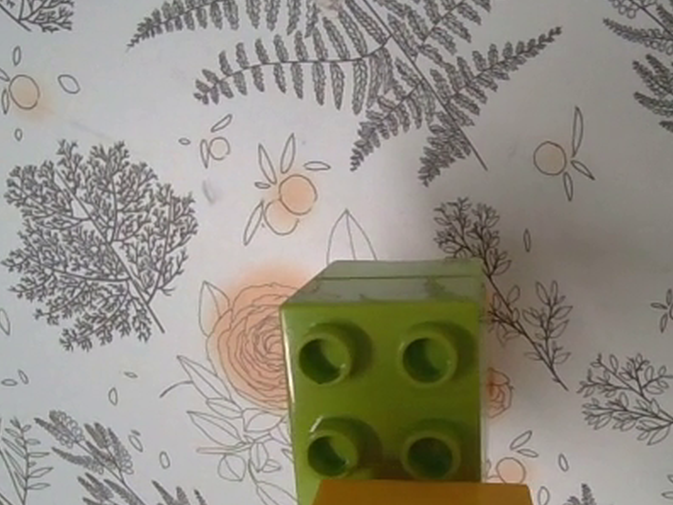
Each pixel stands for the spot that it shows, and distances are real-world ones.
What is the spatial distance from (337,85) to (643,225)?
0.086m

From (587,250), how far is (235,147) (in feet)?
0.318

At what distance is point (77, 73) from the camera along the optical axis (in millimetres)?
192

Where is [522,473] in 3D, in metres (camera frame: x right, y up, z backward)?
(0.053, -0.063, -0.180)

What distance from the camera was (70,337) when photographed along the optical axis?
207mm

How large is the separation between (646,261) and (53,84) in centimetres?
16.6

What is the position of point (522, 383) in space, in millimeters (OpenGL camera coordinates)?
(51, -36, -176)

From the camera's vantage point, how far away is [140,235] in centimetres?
19.5

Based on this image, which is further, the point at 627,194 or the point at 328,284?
the point at 627,194

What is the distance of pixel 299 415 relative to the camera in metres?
0.106

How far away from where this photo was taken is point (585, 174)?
0.536ft

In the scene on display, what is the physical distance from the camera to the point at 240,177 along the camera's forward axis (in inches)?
7.30

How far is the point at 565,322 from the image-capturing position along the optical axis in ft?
0.559

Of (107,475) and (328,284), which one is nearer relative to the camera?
(328,284)

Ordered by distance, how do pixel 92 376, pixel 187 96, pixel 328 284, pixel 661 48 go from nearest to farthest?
pixel 328 284 → pixel 661 48 → pixel 187 96 → pixel 92 376

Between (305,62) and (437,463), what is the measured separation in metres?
0.113

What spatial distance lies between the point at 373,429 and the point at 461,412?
14 mm

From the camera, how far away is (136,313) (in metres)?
0.200

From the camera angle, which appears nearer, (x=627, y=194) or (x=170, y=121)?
(x=627, y=194)

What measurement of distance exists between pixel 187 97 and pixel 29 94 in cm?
4.6

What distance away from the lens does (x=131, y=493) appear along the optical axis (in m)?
0.212

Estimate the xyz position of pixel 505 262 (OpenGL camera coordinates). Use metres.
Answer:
(0.045, -0.003, -0.172)

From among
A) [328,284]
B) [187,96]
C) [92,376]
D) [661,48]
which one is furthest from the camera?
[92,376]
